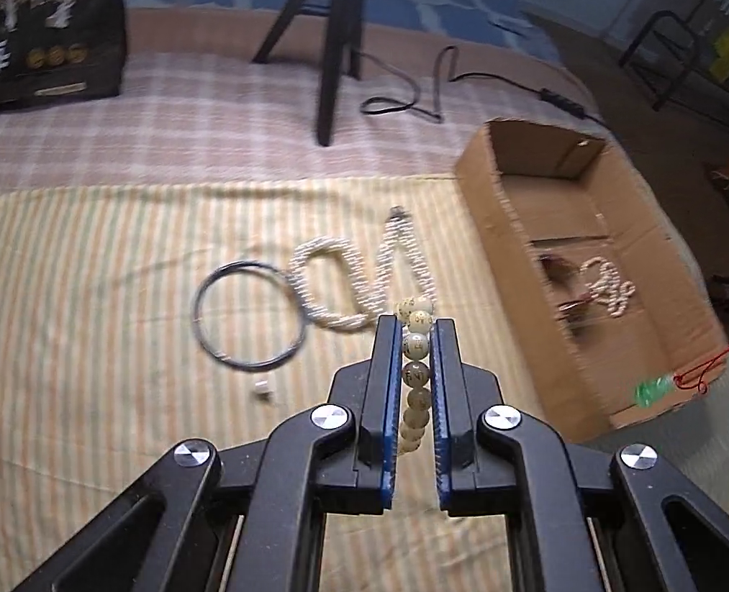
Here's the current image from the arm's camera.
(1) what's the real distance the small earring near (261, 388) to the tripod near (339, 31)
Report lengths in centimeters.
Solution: 26.7
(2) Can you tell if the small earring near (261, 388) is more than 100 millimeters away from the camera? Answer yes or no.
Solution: yes
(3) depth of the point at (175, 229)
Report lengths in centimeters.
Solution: 27.8
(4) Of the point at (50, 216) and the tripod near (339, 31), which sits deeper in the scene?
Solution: tripod near (339, 31)
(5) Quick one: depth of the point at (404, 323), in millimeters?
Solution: 124
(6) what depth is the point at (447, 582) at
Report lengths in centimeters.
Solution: 22.1
